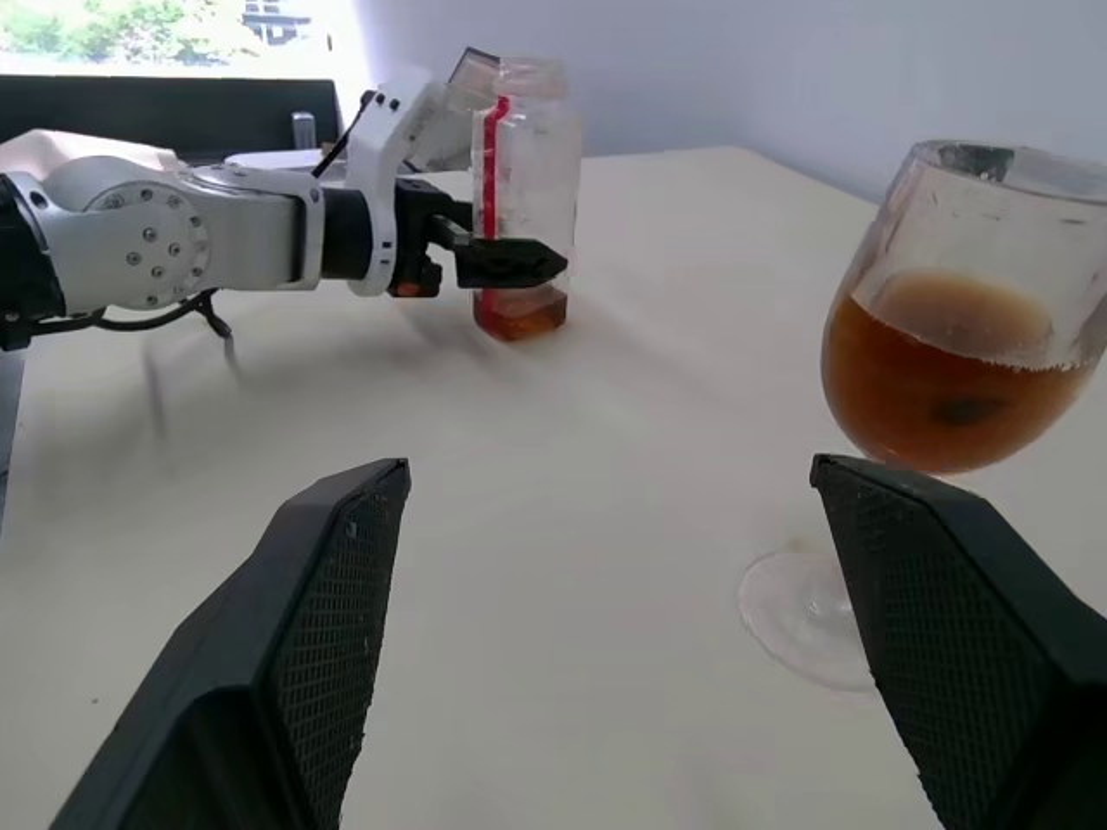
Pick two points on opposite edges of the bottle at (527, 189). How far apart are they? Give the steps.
True span ~ 16.3 cm
Endpoints: (527, 59), (527, 338)
Span in the image = 338 - 59 = 279 px
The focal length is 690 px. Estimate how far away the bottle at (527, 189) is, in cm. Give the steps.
Distance from the camera = focal length * true span / span in the image = 690 * 16.3 / 279 = 40.3 cm
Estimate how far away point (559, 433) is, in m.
0.370
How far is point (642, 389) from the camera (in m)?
0.410
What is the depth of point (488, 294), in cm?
43.0
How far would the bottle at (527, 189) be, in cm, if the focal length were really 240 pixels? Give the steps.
Distance from the camera = focal length * true span / span in the image = 240 * 16.3 / 279 = 14.0 cm
